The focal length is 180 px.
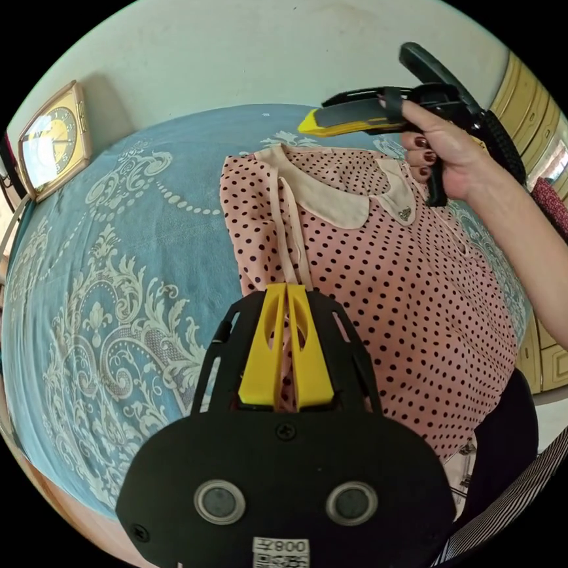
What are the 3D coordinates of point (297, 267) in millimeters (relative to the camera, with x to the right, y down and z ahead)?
(20, -25, 277)

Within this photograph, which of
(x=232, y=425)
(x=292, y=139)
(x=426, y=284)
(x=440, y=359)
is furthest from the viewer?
(x=292, y=139)

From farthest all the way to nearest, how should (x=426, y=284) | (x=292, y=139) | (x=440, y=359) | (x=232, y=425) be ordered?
(x=292, y=139) > (x=426, y=284) > (x=440, y=359) > (x=232, y=425)

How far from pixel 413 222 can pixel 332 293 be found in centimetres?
30.0

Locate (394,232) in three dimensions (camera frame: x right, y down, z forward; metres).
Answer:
(0.218, -0.104, 0.319)

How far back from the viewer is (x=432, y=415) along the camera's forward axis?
0.176 meters

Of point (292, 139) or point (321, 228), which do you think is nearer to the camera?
point (321, 228)

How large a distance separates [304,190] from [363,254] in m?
0.177

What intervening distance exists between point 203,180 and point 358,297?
39.5cm

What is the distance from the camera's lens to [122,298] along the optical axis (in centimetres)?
23.8

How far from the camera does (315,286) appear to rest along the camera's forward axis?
26.4cm

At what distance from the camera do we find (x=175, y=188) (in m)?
0.342

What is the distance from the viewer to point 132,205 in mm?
320

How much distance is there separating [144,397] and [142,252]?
0.243 metres

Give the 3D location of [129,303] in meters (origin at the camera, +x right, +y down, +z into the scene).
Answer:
(-0.252, 0.029, 0.236)

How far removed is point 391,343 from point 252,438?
0.247m

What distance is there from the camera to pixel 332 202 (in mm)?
343

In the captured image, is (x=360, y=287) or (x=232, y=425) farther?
(x=360, y=287)

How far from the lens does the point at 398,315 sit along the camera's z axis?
24.4cm

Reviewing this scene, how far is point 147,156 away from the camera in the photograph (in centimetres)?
40.1

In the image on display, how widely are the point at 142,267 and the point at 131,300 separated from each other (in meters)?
0.060

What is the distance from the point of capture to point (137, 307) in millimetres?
236

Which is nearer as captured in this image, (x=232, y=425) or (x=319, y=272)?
(x=232, y=425)
